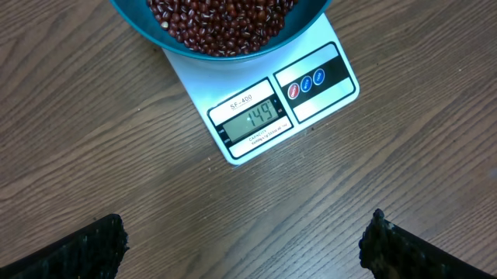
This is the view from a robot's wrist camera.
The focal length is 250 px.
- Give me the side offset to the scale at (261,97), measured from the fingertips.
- Right: 12 mm
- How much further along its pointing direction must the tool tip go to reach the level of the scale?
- 164 mm
